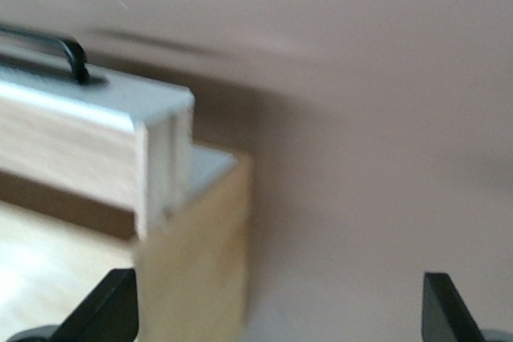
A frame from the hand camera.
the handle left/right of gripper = Left
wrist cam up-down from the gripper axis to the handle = Up by 7.0cm
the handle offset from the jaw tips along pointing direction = 24.1cm
